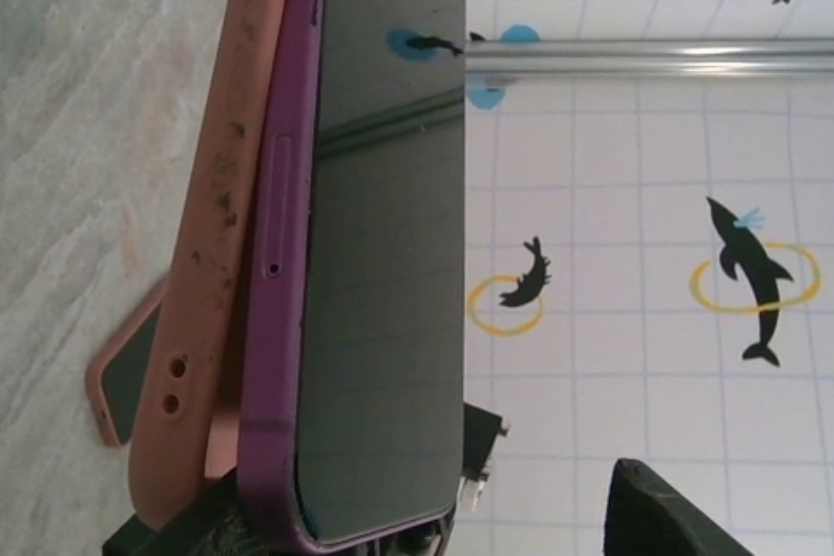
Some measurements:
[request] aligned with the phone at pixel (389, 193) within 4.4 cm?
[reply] Yes.
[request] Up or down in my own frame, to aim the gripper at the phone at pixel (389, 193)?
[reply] The gripper should go up.
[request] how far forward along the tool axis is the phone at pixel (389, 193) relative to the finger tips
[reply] 3.7 cm or so.
